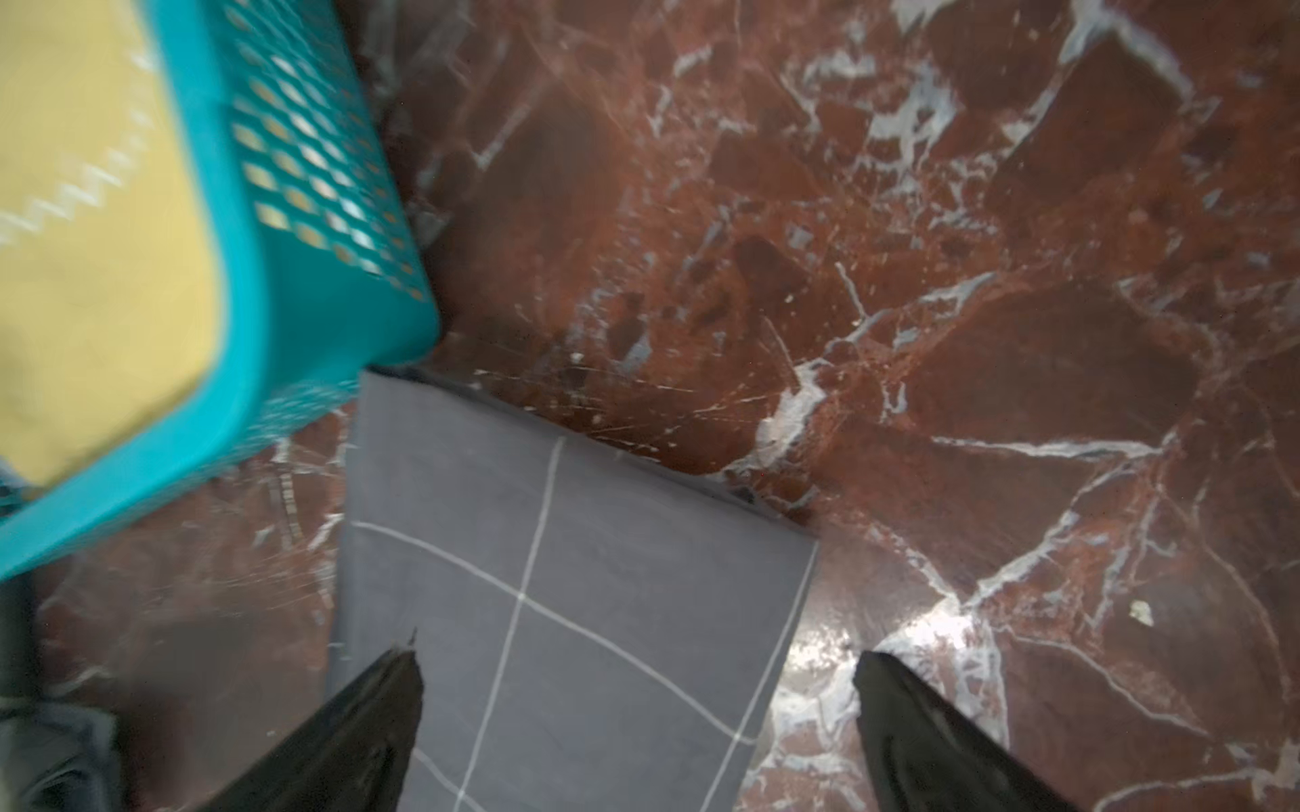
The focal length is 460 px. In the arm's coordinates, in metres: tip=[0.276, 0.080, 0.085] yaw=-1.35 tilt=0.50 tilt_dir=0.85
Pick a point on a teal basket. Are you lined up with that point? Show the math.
Teal basket: at (327, 289)
Where the gripper would land: (698, 553)
Offset right in the image ≈ -0.102 m
Offset up in the image ≈ 0.079 m
Image right, in the arm's axes = (cos(yaw), sin(yaw)) = (cos(-1.35), sin(-1.35)) = (0.219, -0.976)
Image up, in the arm's axes = (-sin(yaw), cos(yaw)) = (0.976, 0.219)
Move = offset right × image right + offset up × image up = -0.102 × (0.219, -0.976) + 0.079 × (0.976, 0.219) = (0.055, 0.117) m
Goal = tip + move = (0.276, 0.080) + (0.055, 0.117) = (0.331, 0.197) m
Distance to move = √(0.055² + 0.117²) = 0.129 m
Lined up (within 0.02 m)? 0.129 ≥ 0.02, so no
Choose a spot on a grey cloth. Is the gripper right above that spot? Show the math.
Grey cloth: at (593, 593)
Where the gripper would land: (698, 553)
Offset right in the image ≈ -0.039 m
Offset up in the image ≈ -0.019 m
Image right, in the arm's axes = (cos(yaw), sin(yaw)) = (cos(-1.35), sin(-1.35)) = (0.219, -0.976)
Image up, in the arm's axes = (-sin(yaw), cos(yaw)) = (0.976, 0.219)
Move = offset right × image right + offset up × image up = -0.039 × (0.219, -0.976) + (-0.019) × (0.976, 0.219) = (-0.027, 0.034) m
Goal = tip + move = (0.276, 0.080) + (-0.027, 0.034) = (0.249, 0.114) m
Distance to move = √((-0.027)² + 0.034²) = 0.043 m
Lined up (within 0.02 m)? 0.043 ≥ 0.02, so no
